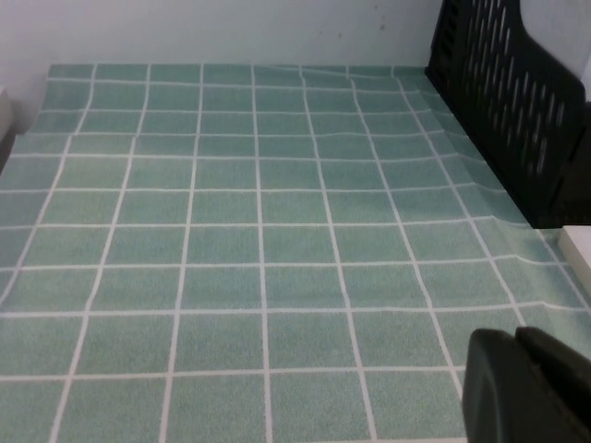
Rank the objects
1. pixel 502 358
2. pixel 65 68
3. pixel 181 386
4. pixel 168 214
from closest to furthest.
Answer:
pixel 502 358
pixel 181 386
pixel 168 214
pixel 65 68

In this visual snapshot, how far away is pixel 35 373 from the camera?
0.291 metres

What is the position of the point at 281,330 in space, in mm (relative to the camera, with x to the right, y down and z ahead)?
(-9, 60, 323)

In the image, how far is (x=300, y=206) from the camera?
417 mm

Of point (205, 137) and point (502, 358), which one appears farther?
point (205, 137)

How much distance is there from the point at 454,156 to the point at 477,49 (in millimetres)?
88

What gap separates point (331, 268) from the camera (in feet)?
1.203

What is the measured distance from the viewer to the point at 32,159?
44.5 cm

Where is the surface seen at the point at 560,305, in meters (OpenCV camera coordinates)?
(0.165, 0.049, 0.354)

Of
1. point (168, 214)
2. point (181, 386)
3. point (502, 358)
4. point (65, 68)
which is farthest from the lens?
point (65, 68)

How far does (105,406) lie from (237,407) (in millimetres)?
65

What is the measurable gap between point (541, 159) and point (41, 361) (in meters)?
0.336

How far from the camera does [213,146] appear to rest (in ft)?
1.556

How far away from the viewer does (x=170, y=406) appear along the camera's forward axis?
0.921 feet

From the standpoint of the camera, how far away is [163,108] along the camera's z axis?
51.9cm

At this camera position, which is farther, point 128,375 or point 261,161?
point 261,161

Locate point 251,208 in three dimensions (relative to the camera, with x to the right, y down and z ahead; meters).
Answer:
(-0.033, -0.014, 0.411)

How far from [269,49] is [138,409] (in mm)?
396

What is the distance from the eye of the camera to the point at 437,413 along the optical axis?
0.946 feet

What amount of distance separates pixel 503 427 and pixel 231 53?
21.06 inches

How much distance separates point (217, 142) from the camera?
48.0 centimetres

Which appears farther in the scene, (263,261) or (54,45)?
(54,45)

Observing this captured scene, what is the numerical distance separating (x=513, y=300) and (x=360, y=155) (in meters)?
0.181
